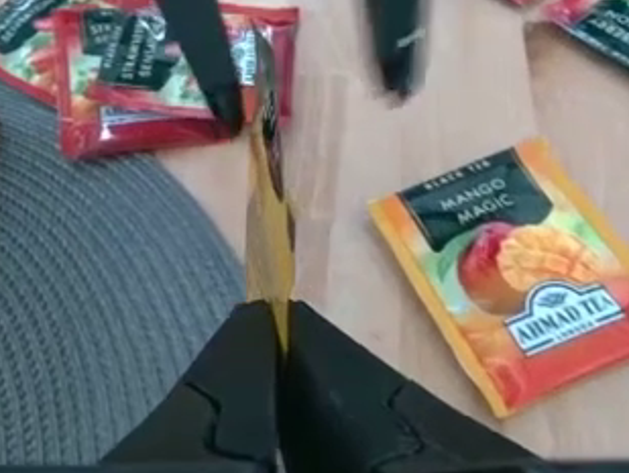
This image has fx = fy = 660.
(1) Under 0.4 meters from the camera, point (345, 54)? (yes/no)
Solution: Yes
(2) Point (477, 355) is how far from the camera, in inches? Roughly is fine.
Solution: Approximately 8 inches.
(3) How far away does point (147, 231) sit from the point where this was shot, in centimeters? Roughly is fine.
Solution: About 22 centimeters from the camera.
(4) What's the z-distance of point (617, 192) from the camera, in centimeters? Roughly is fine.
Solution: Somewhere near 23 centimeters.
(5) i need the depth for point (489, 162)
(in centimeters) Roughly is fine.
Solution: Estimated at 23 centimeters.
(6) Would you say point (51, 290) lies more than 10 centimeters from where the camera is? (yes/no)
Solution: Yes
